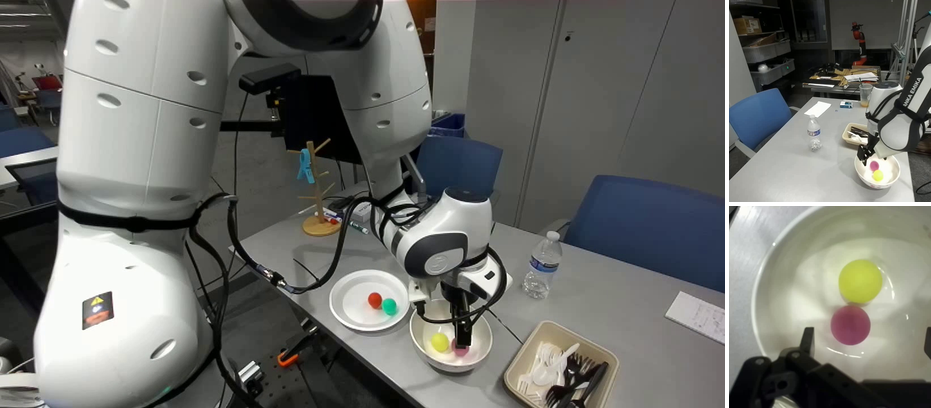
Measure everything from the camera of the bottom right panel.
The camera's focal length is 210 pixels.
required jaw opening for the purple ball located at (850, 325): 4cm
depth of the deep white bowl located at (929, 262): 18cm
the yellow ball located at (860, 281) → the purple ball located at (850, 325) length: 5cm
